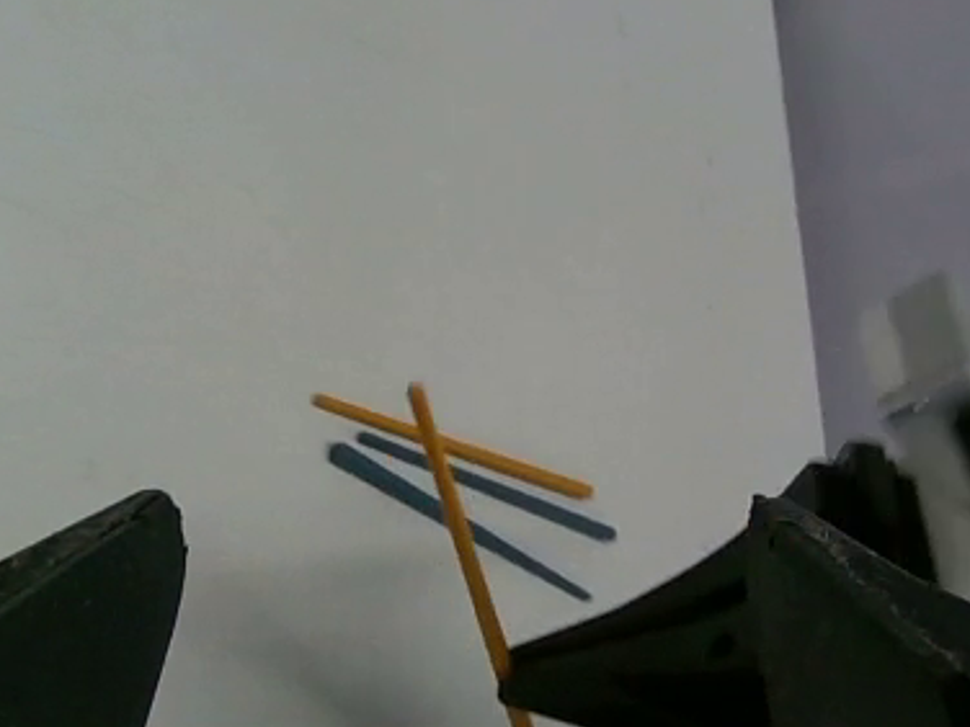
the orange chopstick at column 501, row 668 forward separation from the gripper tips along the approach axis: 5.4 cm
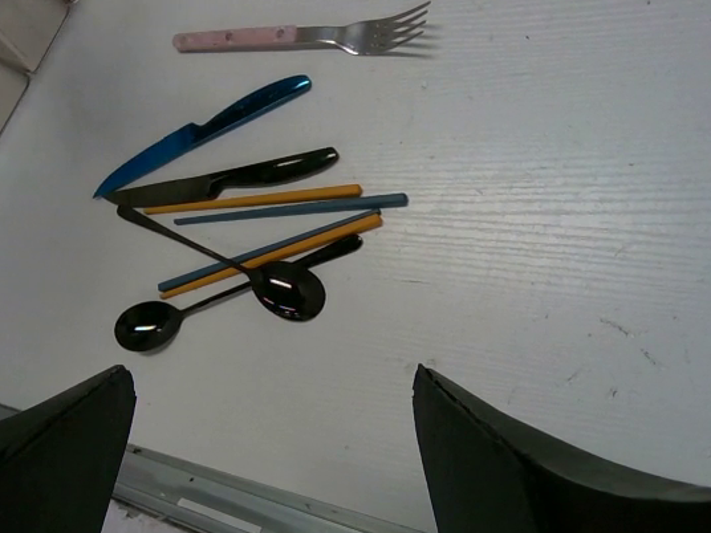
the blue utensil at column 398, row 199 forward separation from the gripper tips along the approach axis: 19.2 cm
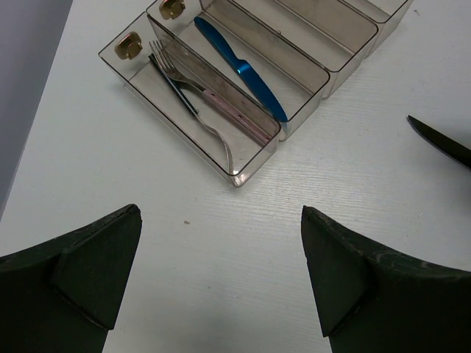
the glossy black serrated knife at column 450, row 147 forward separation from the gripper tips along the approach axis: 15.9 cm
